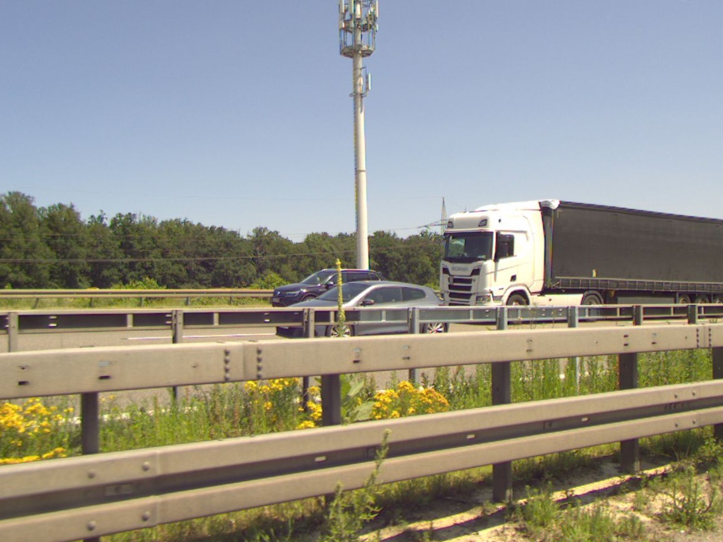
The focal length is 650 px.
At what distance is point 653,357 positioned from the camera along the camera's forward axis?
7.92 meters

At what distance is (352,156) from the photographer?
78.6 metres

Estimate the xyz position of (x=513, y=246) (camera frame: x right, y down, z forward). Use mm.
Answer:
(5000, -787, 22022)

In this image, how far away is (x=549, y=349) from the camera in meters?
4.43

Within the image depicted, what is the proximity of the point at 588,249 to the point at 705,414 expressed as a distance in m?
20.0

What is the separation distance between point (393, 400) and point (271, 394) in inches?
46.1

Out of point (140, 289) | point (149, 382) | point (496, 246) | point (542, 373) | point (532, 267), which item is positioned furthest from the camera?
point (140, 289)

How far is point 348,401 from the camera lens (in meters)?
6.05

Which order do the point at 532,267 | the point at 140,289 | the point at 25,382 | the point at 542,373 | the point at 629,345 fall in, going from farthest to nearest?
the point at 140,289 → the point at 532,267 → the point at 542,373 → the point at 629,345 → the point at 25,382

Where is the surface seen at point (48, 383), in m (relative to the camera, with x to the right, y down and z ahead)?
(-1.31, 0.45, 2.64)

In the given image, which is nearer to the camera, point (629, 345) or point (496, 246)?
point (629, 345)

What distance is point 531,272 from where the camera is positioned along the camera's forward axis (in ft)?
73.4

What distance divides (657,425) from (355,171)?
245ft

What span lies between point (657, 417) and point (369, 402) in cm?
204

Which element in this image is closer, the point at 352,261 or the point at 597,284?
the point at 597,284

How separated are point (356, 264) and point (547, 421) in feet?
243

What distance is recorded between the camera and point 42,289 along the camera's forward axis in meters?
24.0

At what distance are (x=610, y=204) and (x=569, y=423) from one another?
863 inches

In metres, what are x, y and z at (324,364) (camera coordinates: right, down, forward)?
(-0.20, 0.47, 3.42)

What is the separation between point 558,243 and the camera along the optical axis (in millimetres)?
23070

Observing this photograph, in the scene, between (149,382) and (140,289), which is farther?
(140,289)

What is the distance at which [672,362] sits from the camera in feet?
26.9

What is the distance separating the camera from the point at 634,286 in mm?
26575
